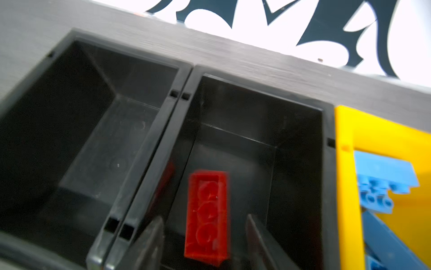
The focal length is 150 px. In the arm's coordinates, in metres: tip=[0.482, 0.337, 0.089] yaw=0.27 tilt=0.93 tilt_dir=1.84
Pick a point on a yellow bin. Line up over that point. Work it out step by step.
Yellow bin: at (345, 187)
Spot straight below the gripper: (205, 221)
Offset right in the image: about 0.089 m
Offset up in the image: about 0.018 m
Image right, in the arm's axes = (cos(yaw), sin(yaw)) = (cos(0.27), sin(0.27)) = (0.964, 0.267)
Image up, in the arm's axes = (-sin(yaw), cos(yaw)) = (-0.267, 0.964)
Move = offset right * image right + offset up * image up = 0.089 * (0.964, 0.267) + 0.018 * (-0.267, 0.964) = (0.081, 0.041) m
Goal = tip + move = (0.482, 0.337) + (0.081, 0.041) = (0.563, 0.378) m
Distance to move = sqrt(0.081^2 + 0.041^2) = 0.091 m
Lined up to begin with (within 0.02 m)? 0.091 >= 0.02, so no
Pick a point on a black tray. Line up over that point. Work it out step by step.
Black tray: at (245, 117)
Spot straight below the gripper: (205, 221)
Offset right in the image: about 0.041 m
Offset up in the image: about 0.089 m
Image right, in the arm's axes = (cos(yaw), sin(yaw)) = (cos(0.27), sin(0.27)) = (0.964, 0.267)
Image up, in the arm's axes = (-sin(yaw), cos(yaw)) = (-0.267, 0.964)
Move = offset right * image right + offset up * image up = 0.041 * (0.964, 0.267) + 0.089 * (-0.267, 0.964) = (0.016, 0.097) m
Goal = tip + move = (0.482, 0.337) + (0.016, 0.097) = (0.498, 0.434) m
Distance to move = sqrt(0.016^2 + 0.097^2) = 0.098 m
Lined up to begin with (within 0.02 m)? 0.098 >= 0.02, so no
